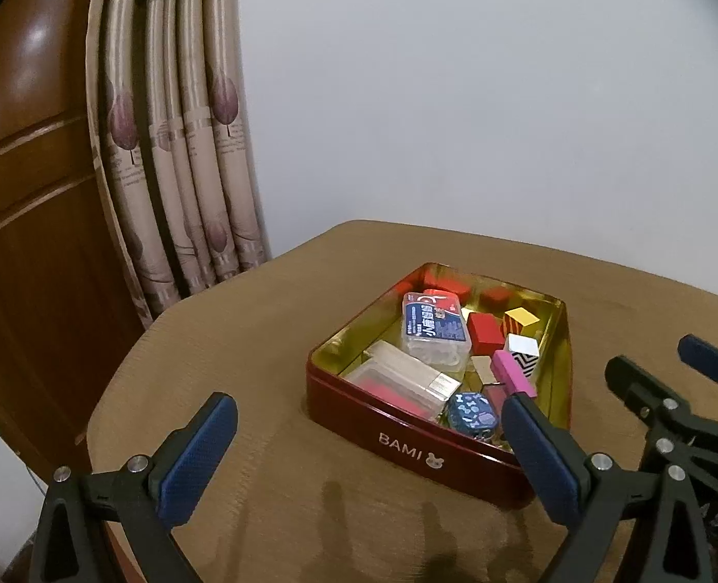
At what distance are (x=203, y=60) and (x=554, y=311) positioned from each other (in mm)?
946

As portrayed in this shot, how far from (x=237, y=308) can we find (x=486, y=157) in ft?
1.688

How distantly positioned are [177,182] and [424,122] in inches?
23.26

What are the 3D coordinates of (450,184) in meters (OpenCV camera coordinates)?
(0.185, -0.221, 0.604)

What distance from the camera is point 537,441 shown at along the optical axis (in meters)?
0.076

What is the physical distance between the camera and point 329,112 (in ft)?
2.134

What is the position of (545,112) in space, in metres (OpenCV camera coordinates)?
(0.337, -0.334, 0.436)

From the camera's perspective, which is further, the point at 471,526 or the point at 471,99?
the point at 471,99

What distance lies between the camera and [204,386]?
10.03 inches

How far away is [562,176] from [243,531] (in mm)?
673

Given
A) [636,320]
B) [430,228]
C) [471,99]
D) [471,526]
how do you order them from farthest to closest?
1. [430,228]
2. [471,99]
3. [636,320]
4. [471,526]

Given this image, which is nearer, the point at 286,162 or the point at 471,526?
the point at 471,526

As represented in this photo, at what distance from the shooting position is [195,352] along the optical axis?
0.966ft

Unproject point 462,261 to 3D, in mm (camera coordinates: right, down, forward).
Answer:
(174, -51, 510)

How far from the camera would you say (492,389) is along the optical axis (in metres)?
0.224

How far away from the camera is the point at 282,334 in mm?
325

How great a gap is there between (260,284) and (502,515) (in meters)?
0.389

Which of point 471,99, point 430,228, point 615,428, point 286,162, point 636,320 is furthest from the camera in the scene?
point 286,162

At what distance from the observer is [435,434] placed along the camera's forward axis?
0.161 metres

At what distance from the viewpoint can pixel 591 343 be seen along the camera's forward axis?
1.010 ft

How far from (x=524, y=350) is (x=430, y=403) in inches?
4.37

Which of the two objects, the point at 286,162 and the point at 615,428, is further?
the point at 286,162

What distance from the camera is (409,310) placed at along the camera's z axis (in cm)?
30.4
